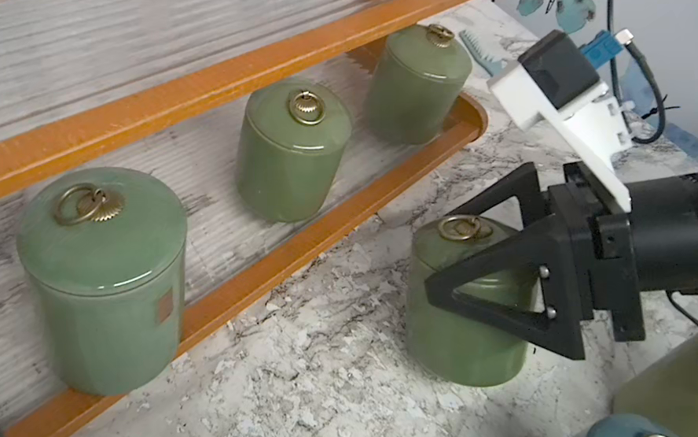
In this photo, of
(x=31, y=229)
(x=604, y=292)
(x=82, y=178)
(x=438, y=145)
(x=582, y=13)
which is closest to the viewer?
(x=31, y=229)

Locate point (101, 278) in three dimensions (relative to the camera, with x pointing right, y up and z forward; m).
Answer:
(-0.108, -0.025, 0.220)

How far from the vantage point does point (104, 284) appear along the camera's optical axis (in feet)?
0.718

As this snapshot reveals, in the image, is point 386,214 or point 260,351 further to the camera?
point 386,214

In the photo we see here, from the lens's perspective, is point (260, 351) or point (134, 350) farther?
point (260, 351)

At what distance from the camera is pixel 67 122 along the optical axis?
203mm

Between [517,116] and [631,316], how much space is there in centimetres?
10.6

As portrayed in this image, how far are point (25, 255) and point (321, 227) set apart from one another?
0.722 feet

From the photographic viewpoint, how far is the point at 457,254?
12.40 inches

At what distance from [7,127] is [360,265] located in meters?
0.277

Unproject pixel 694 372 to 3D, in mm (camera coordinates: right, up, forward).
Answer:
(194, -79, 361)

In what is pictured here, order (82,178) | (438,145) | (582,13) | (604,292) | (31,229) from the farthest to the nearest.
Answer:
(582,13) > (438,145) > (604,292) > (82,178) > (31,229)

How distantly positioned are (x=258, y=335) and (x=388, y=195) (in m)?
0.154

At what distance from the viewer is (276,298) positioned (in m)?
0.378

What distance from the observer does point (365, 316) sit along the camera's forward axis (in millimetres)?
394

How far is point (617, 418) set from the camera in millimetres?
316

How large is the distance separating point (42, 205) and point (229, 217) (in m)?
0.179

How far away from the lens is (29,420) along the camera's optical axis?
0.839ft

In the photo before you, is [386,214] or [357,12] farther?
[386,214]

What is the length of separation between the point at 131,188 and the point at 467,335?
0.201 metres

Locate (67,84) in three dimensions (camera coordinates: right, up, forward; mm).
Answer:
(-131, 58, 224)

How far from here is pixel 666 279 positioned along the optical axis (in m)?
0.301

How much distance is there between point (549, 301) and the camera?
0.294 metres
